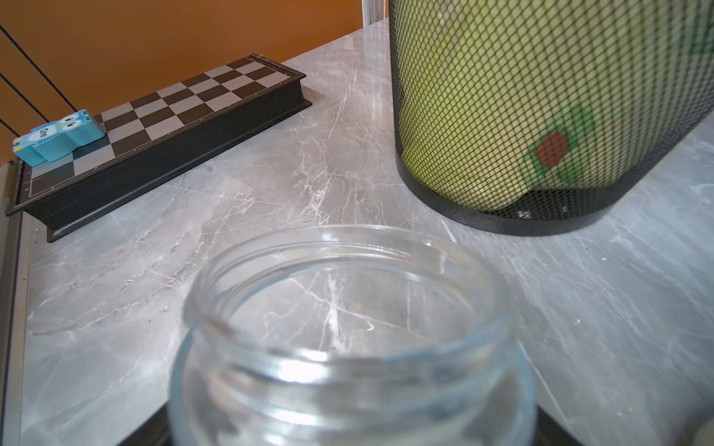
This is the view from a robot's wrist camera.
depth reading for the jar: 15 cm
